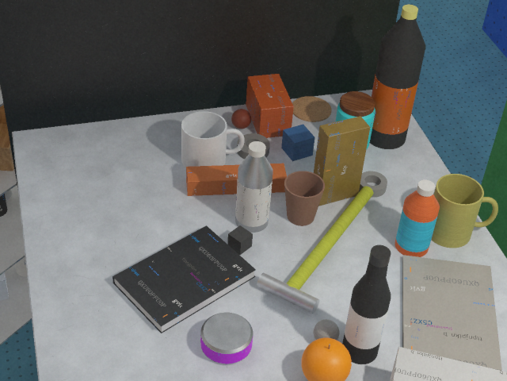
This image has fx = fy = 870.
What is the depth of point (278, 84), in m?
1.865
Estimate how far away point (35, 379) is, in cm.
237.6
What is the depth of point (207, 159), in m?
1.727
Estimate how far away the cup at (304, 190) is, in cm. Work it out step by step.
Actual size ≈ 10.3 cm
Endpoints: (304, 171), (304, 225)
Size in the image = 225 - 171 = 54 px
Depth = focal length × actual size / size in the image = 870 × 10.3 / 54 = 165.9 cm
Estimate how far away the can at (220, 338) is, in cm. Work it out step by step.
Actual size ≈ 8.3 cm
Endpoints: (200, 338), (252, 338)
Size in the image = 252 - 200 = 52 px
Depth = focal length × actual size / size in the image = 870 × 8.3 / 52 = 138.9 cm
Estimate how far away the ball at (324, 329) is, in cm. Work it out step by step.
Actual size ≈ 4.0 cm
Endpoints: (314, 329), (338, 329)
Size in the image = 338 - 314 = 24 px
Depth = focal length × actual size / size in the image = 870 × 4.0 / 24 = 145.0 cm
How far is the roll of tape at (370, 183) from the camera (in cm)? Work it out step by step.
Actual size ≈ 5.1 cm
Endpoints: (360, 182), (386, 186)
Size in the image = √((386 - 360)² + (186 - 182)²) = 26 px
Depth = focal length × actual size / size in the image = 870 × 5.1 / 26 = 170.7 cm
